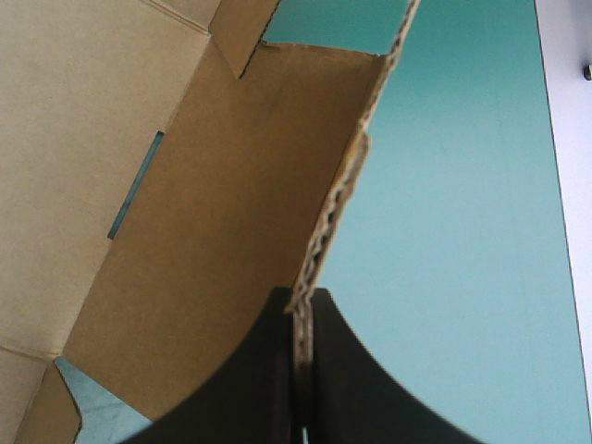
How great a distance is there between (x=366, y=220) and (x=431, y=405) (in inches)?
5.44

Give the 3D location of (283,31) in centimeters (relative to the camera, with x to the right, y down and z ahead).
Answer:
(-0.7, -10.1, 27.6)

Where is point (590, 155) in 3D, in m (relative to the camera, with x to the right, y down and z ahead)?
(0.252, -0.038, 0.392)

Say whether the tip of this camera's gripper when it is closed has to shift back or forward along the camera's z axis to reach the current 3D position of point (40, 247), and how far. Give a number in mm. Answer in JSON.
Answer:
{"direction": "forward", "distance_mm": 93}

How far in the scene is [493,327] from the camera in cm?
34.0

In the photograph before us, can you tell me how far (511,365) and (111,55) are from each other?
0.343 meters

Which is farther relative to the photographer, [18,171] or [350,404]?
[18,171]

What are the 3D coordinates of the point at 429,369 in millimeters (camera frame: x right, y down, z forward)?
(93, 116, 316)

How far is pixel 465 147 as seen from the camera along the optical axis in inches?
13.02

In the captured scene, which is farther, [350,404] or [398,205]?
[398,205]

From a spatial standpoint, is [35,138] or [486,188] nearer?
[35,138]

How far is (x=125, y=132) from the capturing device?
22.8 cm

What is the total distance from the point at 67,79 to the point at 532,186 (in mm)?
325

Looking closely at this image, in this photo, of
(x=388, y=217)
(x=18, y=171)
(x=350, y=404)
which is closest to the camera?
(x=350, y=404)

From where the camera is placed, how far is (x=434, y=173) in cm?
31.9

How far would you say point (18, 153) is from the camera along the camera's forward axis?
0.696 feet

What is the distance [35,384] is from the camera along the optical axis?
8.48 inches

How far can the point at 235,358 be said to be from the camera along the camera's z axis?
0.084 metres

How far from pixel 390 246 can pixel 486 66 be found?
0.506 feet

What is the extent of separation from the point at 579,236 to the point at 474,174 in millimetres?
118

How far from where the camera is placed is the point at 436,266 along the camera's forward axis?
1.045 ft

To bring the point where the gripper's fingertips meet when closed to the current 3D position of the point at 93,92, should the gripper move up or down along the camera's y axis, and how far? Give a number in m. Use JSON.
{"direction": "up", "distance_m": 0.084}

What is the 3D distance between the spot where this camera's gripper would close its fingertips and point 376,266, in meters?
0.184

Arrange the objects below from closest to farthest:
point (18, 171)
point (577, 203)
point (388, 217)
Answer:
point (18, 171) → point (388, 217) → point (577, 203)

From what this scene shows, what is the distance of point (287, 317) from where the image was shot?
0.100 m

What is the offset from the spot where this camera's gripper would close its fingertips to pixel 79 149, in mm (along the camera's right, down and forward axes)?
(-105, -57, 99)
